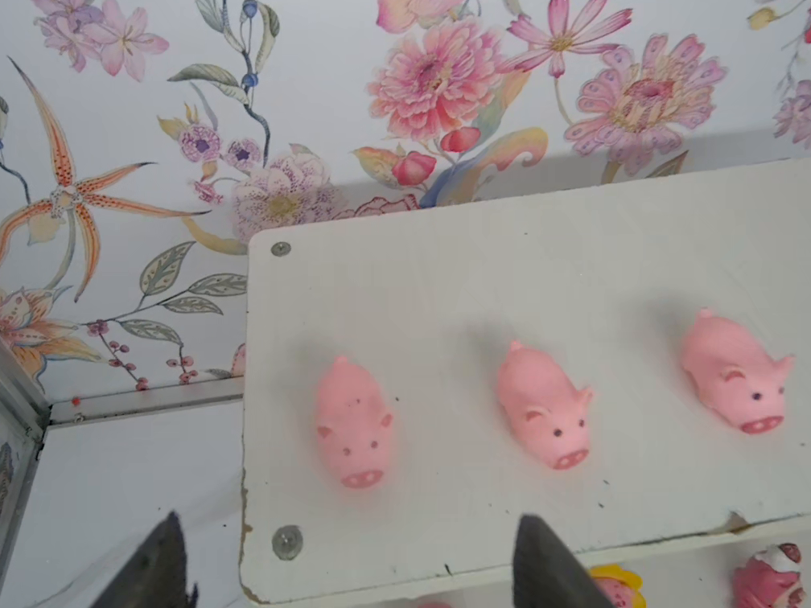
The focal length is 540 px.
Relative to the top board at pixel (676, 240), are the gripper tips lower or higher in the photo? lower
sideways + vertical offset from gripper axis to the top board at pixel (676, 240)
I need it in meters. right 0.188 meters; down 0.053 meters
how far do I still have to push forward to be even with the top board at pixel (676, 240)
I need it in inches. 8.6 inches
